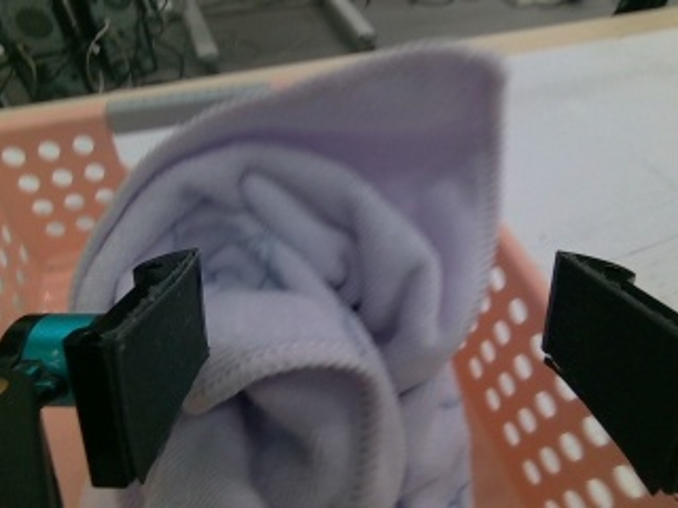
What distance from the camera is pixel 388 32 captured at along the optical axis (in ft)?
5.845

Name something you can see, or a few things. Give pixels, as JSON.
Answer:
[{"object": "towel", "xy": [327, 286]}]

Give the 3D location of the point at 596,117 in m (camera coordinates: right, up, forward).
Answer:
(0.212, 0.112, 0.380)

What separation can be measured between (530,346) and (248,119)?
0.436 ft

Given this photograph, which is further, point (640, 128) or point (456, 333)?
point (640, 128)

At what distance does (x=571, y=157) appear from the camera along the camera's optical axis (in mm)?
344

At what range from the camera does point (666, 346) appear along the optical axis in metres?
0.068

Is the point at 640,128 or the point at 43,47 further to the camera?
the point at 43,47

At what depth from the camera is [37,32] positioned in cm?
124.2

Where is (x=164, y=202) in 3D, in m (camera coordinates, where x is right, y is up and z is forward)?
(-0.048, 0.014, 0.126)

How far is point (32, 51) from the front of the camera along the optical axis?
4.176 feet

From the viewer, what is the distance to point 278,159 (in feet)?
0.445

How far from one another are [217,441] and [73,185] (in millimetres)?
194

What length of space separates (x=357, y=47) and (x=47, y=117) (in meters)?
1.634

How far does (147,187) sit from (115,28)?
154.8 cm

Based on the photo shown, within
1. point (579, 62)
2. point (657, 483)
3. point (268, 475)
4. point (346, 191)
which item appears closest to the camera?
point (657, 483)

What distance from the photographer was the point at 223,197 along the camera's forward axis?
137 mm

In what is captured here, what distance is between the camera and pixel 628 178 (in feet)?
1.092
